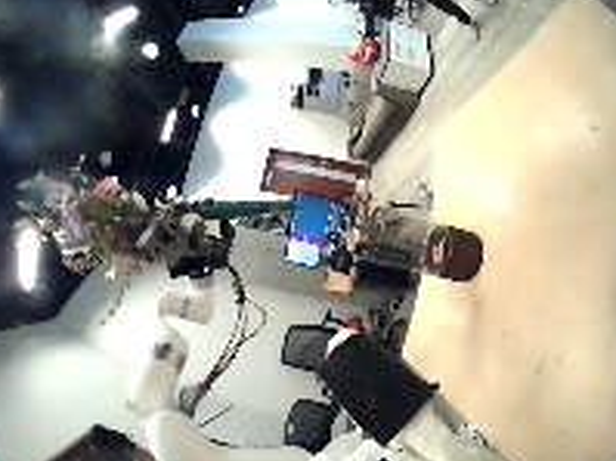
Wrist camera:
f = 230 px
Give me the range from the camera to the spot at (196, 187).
I'd estimate 408 cm.
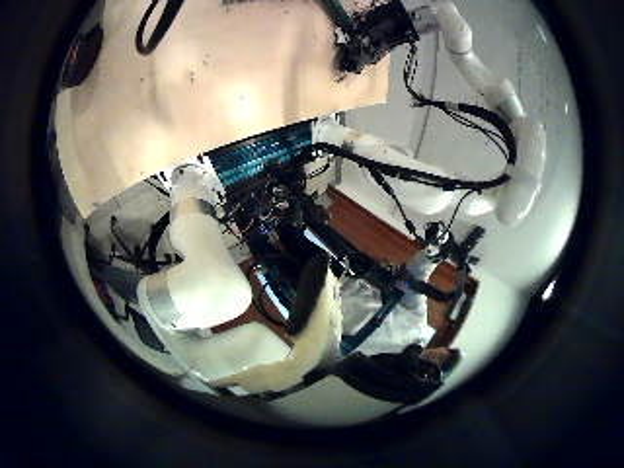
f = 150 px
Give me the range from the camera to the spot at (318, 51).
I'd estimate 35 cm.
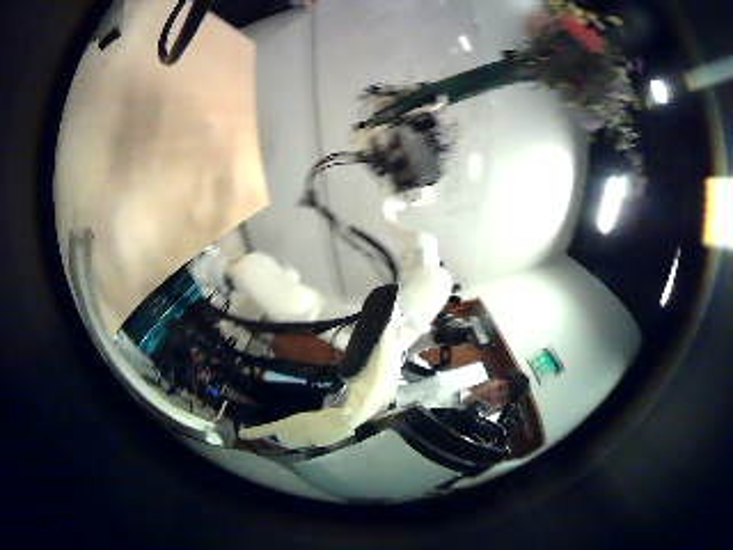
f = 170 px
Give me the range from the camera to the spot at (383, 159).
I'd estimate 24 cm.
